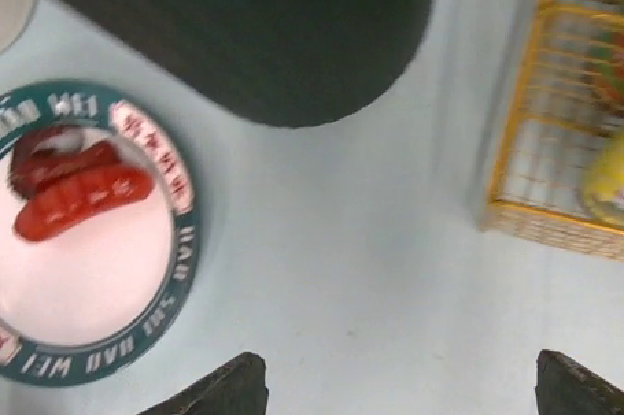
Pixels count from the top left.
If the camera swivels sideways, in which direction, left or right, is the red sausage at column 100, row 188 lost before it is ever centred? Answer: right
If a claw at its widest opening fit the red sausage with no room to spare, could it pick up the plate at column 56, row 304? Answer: no
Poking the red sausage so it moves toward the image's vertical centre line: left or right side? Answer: left
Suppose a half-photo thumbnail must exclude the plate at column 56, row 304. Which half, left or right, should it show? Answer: right
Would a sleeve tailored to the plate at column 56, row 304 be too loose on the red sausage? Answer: yes
